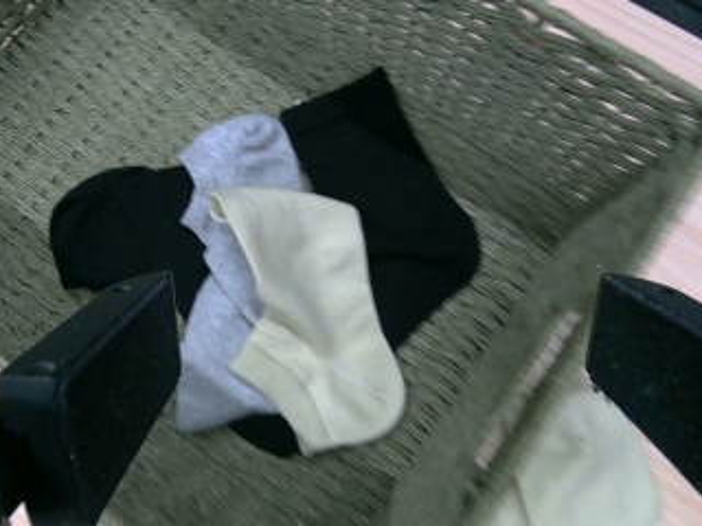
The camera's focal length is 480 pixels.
**Question:** I'd like the distance from the camera to the cream sock at (580, 470).
**Answer:** 0.28 m

**Question:** I'd like the distance from the camera to the spot at (553, 448).
**Answer:** 0.28 m

**Question:** I'd like the distance from the camera to the spot at (558, 476).
**Answer:** 0.28 m

**Question:** I'd like the distance from the camera to the spot at (319, 439).
**Answer:** 0.26 m

**Question:** I'd like the distance from the camera to the spot at (306, 220).
**Answer:** 0.27 m

**Question:** I'd like the distance from the camera to the spot at (624, 349).
**Answer:** 0.09 m

